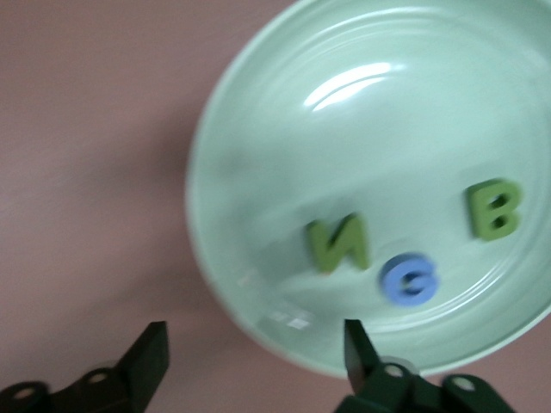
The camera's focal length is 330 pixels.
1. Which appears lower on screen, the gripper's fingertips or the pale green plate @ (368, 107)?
In the image, the gripper's fingertips appear lower than the pale green plate @ (368, 107).
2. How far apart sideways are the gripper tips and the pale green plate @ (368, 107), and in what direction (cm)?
Around 5.6 cm right.
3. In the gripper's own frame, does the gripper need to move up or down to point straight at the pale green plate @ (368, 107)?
You'd move up.
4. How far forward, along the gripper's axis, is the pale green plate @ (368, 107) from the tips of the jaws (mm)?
Around 13 mm to go.
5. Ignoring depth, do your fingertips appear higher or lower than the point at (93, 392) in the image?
In the image, the fingertips appear higher than the point at (93, 392).
